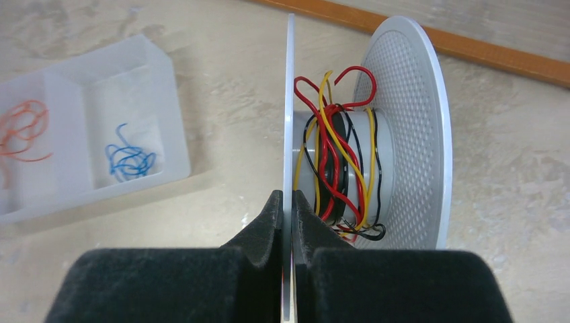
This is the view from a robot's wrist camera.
**Can you tell how far the point at (134,206) is from the camera (centimeters)? Roughly is fine.**
38 cm

**Find the distance between the point at (515,238) and the camera. I need it in centimeters. Roughly is fine.**
30 cm

**How much farther into the scene does the point at (21,124) lie than the point at (9,214) (centimeters)? Roughly is fine.**
7 cm

